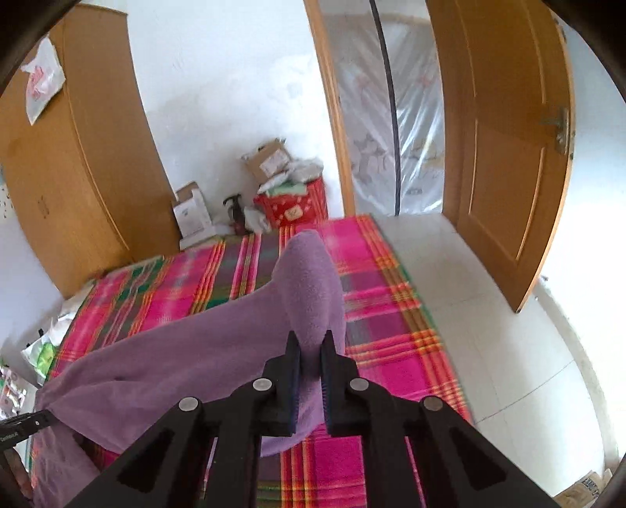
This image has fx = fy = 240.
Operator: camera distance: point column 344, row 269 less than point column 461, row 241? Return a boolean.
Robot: true
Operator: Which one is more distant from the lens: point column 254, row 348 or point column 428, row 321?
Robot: point column 428, row 321
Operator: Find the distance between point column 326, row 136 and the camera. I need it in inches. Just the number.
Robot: 42.8
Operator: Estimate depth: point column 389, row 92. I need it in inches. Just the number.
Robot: 44.5
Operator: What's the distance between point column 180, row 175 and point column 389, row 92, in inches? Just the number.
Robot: 53.8
